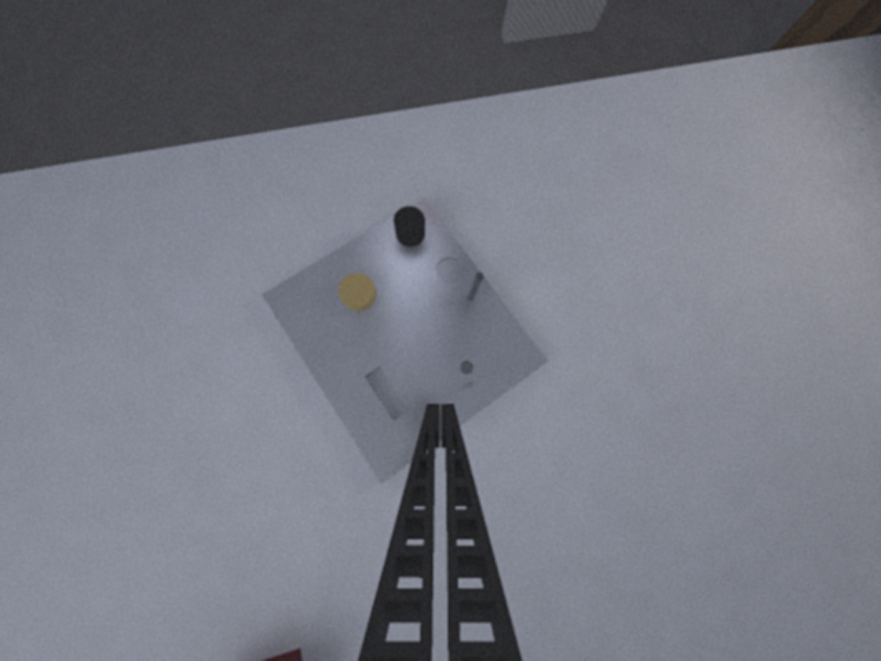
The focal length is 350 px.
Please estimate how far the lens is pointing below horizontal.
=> 77 deg
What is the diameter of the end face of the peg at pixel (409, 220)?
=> 3 cm
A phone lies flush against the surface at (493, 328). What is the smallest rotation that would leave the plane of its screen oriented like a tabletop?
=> 0 deg
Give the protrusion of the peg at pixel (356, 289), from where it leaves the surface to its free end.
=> 1 cm
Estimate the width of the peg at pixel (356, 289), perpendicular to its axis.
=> 3 cm
